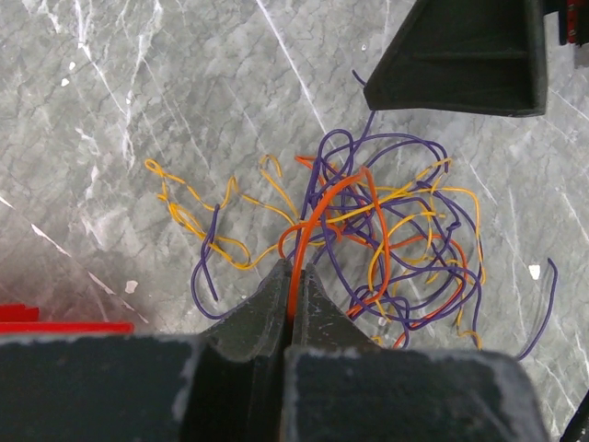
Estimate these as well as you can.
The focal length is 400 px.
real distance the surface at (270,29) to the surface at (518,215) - 0.199 m.
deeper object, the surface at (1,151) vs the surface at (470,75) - The surface at (1,151).
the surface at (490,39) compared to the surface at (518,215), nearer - The surface at (490,39).
